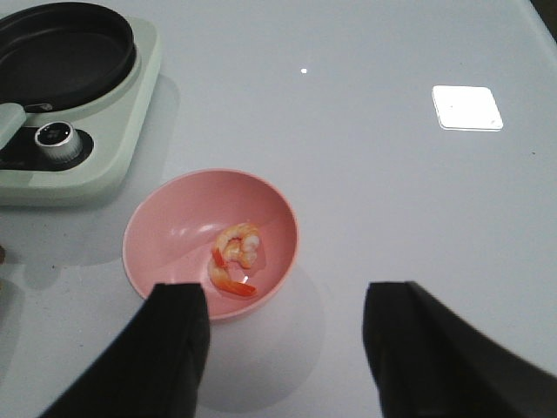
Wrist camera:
Which of these two is further from the camera: the spot at pixel column 39, row 218, the spot at pixel column 516, row 117? The spot at pixel column 516, row 117.
Does the camera see the spot at pixel column 499, row 27 from a shorter distance than the spot at pixel column 17, row 250? Write 1 for yes and 0 for no. 0
Give the depth of the spot at pixel column 325, row 107 relative to the camera. About 50.7 cm.
If you measured straight from the spot at pixel column 99, row 362 to the spot at pixel column 325, row 107 with a ruler, what would you get? About 45.7 cm.
